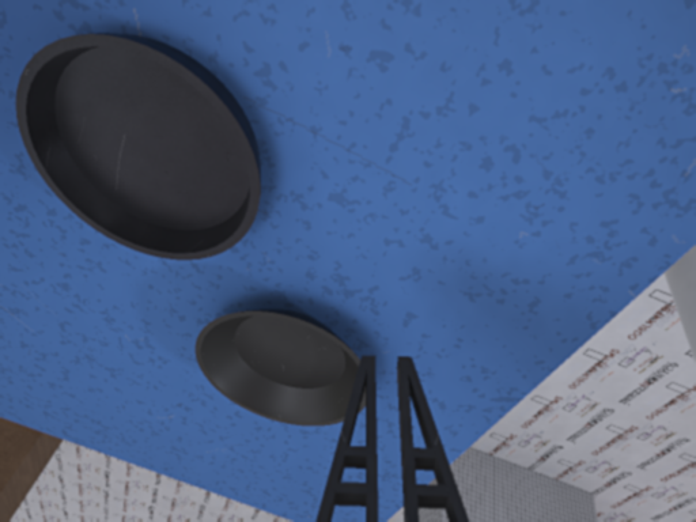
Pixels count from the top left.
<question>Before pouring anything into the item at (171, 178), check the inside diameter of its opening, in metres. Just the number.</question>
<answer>0.080</answer>
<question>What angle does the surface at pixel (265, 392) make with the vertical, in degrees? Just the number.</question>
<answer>44</answer>
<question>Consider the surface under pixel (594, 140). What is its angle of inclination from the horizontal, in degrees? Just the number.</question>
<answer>0</answer>
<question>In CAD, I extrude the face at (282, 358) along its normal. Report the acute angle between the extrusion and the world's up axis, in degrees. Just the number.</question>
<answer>0</answer>
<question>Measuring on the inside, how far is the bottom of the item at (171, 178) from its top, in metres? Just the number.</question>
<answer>0.011</answer>
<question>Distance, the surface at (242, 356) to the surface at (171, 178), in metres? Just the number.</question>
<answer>0.102</answer>
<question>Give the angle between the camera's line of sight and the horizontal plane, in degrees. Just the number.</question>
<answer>47</answer>
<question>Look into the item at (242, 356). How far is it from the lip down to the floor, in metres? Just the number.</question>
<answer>0.012</answer>
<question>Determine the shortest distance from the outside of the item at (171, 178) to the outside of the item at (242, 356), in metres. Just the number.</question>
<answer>0.028</answer>
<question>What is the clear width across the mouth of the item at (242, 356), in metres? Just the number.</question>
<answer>0.078</answer>
